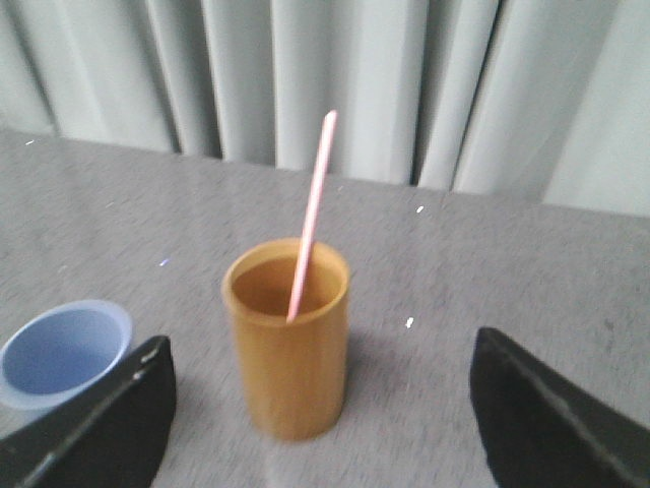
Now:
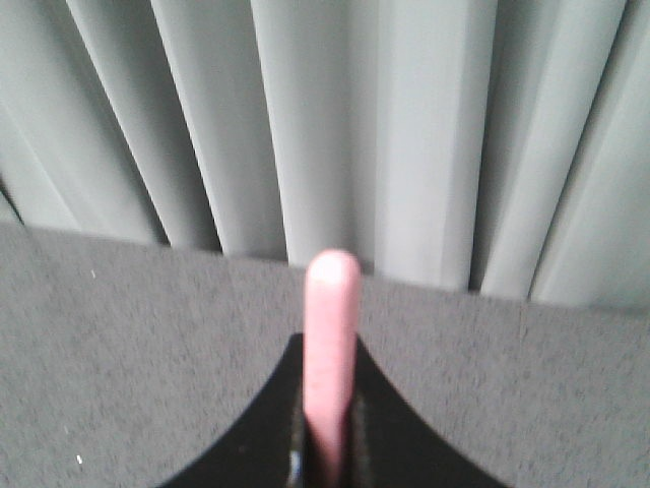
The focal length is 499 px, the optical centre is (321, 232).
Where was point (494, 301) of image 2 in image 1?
[426, 190]
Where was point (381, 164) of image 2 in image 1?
[349, 83]
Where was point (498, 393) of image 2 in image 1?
[422, 237]
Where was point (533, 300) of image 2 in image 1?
[454, 190]
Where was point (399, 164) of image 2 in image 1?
[362, 82]
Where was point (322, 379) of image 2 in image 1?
moved
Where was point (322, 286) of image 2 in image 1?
moved
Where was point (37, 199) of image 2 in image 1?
[76, 114]
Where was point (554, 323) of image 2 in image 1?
[465, 202]
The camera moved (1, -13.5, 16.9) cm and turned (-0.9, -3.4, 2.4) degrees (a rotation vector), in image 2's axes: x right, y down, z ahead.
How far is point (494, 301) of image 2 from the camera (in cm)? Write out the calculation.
Same point in image 1: (426, 190)
Lens distortion: small
Corrected for the turn = (426, 190) rotated by (0.9, 3.4, -2.4) degrees = (455, 176)
Disparity in y = 176 - 301 = -125 px
Pixels from centre = 176 - 232 = -56 px
Depth = (focal length * move down - pixels from centre * move ahead) / disparity = (499 * (-13.5) - (-56) * 16.9) / (-125) = (-6736.5 - (-946.4)) / (-125) = -5790.1 / (-125) = 46.3 cm
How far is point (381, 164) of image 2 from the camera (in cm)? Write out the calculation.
Same point in image 1: (349, 83)
Lens distortion: small
Corrected for the turn = (349, 83) rotated by (0.9, 3.4, -2.4) degrees = (373, 72)
Disparity in y = 72 - 164 = -92 px
Pixels from centre = 72 - 232 = -160 px
Depth = (focal length * move down - pixels from centre * move ahead) / disparity = (499 * (-13.5) - (-160) * 16.9) / (-92) = (-6736.5 - (-2704)) / (-92) = -4032.5 / (-92) = 43.8 cm
